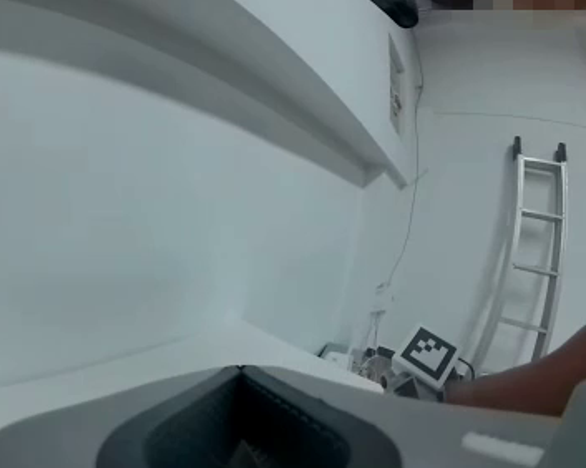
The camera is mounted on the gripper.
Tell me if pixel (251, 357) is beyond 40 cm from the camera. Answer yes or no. yes
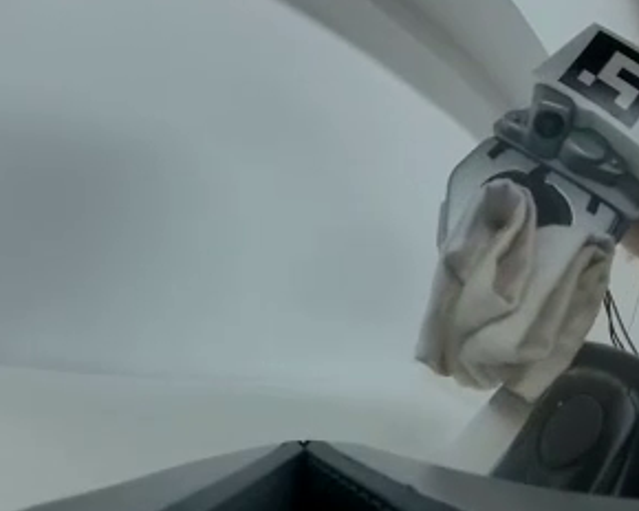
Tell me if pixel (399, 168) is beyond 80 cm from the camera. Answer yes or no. no
